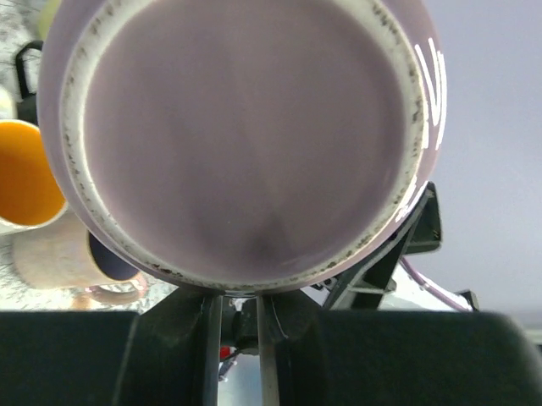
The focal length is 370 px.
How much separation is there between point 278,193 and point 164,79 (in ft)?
0.127

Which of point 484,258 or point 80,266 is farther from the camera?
point 484,258

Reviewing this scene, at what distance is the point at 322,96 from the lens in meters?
0.086

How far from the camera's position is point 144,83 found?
83 mm

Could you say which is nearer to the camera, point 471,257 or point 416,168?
point 416,168

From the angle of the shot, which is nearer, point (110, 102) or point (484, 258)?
point (110, 102)

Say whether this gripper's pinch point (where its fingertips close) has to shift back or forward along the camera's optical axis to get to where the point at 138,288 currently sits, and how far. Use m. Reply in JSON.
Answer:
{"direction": "forward", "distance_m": 0.251}

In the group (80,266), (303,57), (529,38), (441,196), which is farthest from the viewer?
(441,196)

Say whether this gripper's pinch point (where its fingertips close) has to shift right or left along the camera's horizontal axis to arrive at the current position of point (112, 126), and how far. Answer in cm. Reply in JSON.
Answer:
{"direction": "left", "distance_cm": 2.6}

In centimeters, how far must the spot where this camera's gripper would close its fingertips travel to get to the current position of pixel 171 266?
5.5

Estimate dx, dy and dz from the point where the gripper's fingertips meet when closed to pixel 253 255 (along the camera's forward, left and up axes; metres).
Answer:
(-0.051, -0.007, 0.006)

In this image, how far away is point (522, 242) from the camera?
75.5 cm

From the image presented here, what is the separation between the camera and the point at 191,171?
0.091 metres

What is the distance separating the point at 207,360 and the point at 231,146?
0.160 feet

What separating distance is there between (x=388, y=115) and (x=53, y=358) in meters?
0.082

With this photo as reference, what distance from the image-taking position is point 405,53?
0.269 ft

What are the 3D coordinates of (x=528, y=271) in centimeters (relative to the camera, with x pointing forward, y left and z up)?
(77.8, -52.8, -14.2)

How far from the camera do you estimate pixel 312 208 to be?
95mm

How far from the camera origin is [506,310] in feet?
2.715

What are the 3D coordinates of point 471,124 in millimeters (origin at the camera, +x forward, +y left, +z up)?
(687, -364, 143)

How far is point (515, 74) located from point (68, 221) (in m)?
0.716

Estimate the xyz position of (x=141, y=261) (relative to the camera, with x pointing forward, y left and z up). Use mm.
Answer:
(95, 35, -16)

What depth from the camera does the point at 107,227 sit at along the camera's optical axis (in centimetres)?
9.1

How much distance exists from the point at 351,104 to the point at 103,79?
58 mm

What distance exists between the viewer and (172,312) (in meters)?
0.080

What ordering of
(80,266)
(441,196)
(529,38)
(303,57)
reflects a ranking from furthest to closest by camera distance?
(441,196), (529,38), (80,266), (303,57)

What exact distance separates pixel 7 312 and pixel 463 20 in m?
0.755
